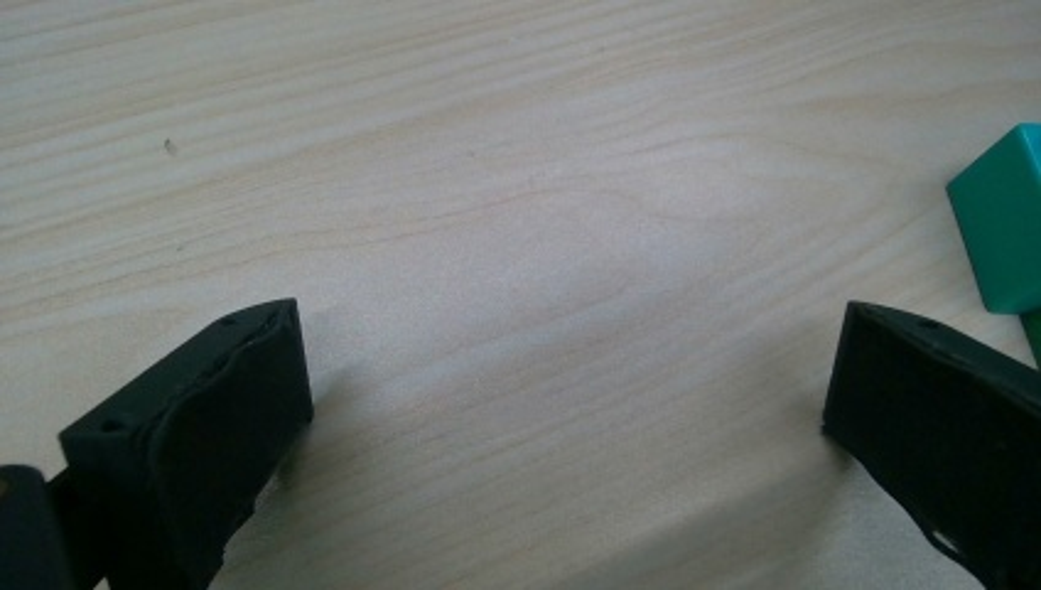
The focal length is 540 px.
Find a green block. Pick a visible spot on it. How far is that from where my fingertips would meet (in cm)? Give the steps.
Where the fingertips would meet: pixel (565, 330), depth: about 11.4 cm
Green block: pixel (995, 190), depth: about 10.5 cm
Ahead = object depth - fingertip depth = 10.5 - 11.4 = -0.9 cm
Right of the fingertips: about 8.5 cm
Down from the fingertips: about -2.8 cm
Straight-line distance = sqrt(ahead^2 + right^2 + down^2) = sqrt((-0.9)^2 + 8.5^2 + (-2.8)^2) = 9.0 cm
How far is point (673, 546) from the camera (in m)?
0.09
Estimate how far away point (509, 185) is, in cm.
11.9
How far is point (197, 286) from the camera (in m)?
0.11
